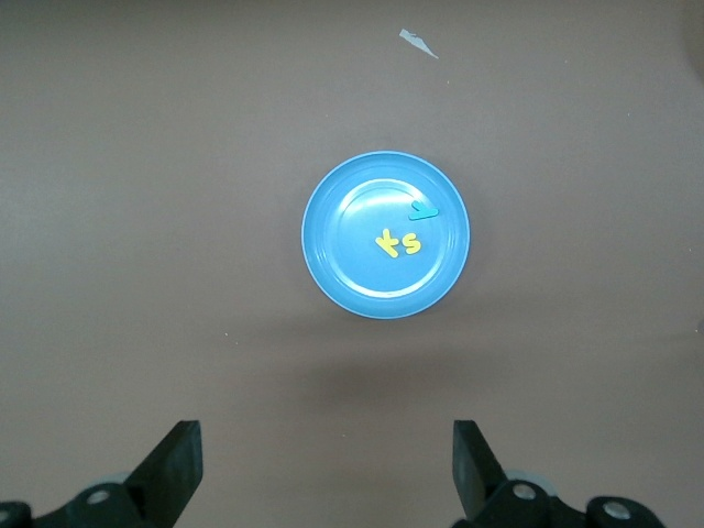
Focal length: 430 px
Give me the in-plane correction for aiming the gripper at the blue plate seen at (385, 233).
(a) left: 0.05 m; down: 0.07 m
(b) right: 0.05 m; up: 0.07 m
(c) right: 0.05 m; down: 0.07 m
(d) left: 0.05 m; up: 0.07 m
Answer: b
If the hand keeps moving straight where it points, how far until the fingertips are level with the blue plate?
(a) 0.36 m
(b) 0.19 m
Answer: a
